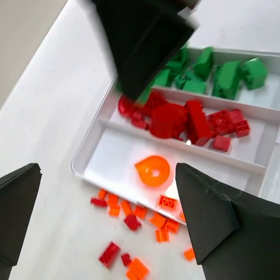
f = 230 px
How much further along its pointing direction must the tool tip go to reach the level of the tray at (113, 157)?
0.15 meters

